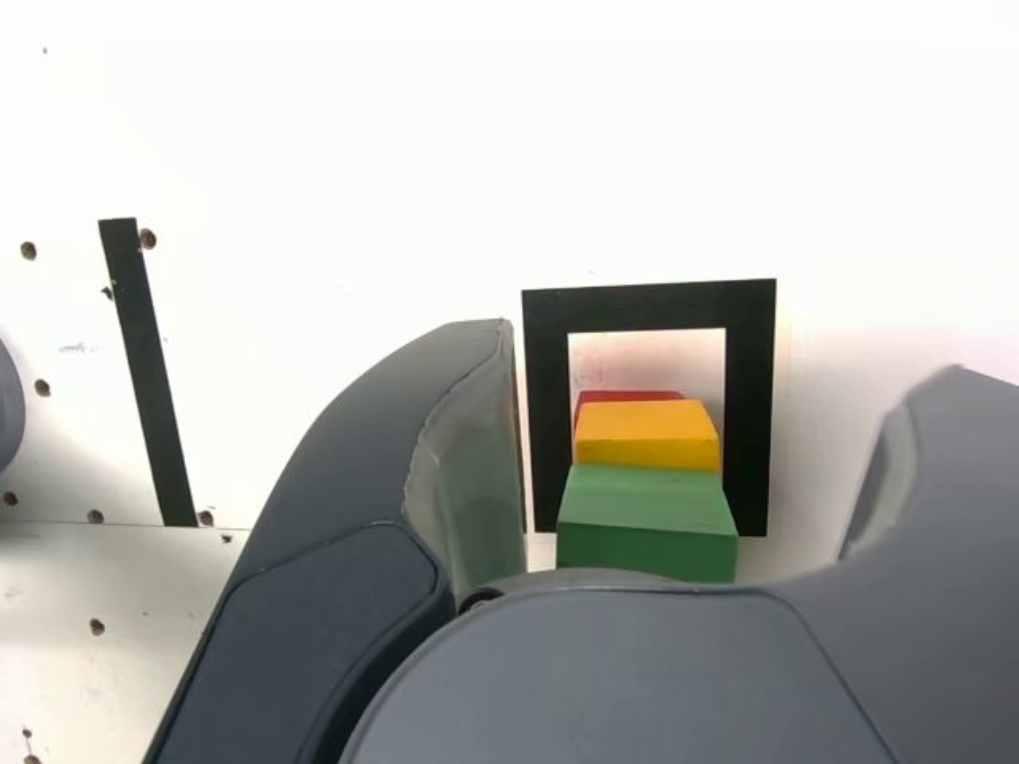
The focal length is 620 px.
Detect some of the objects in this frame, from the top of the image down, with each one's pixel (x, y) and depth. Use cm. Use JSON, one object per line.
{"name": "red block", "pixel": [585, 397], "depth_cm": 25.2}
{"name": "yellow block", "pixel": [672, 433], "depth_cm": 17.5}

